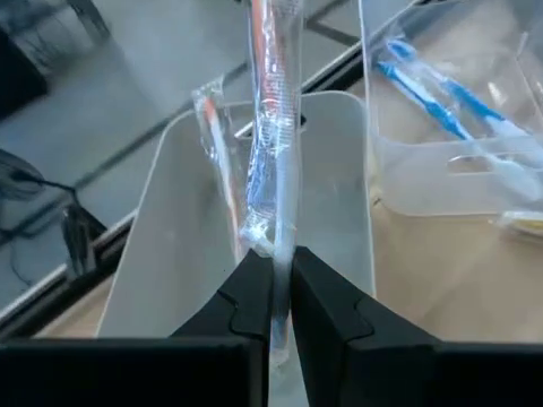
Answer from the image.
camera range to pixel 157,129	1.785 m.
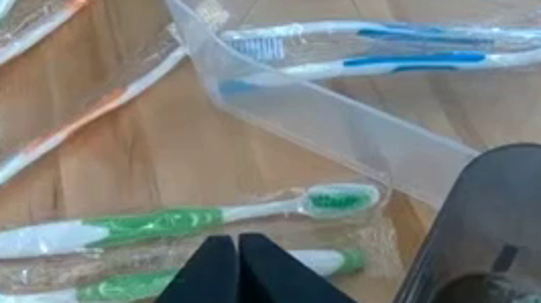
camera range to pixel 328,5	0.347 m.
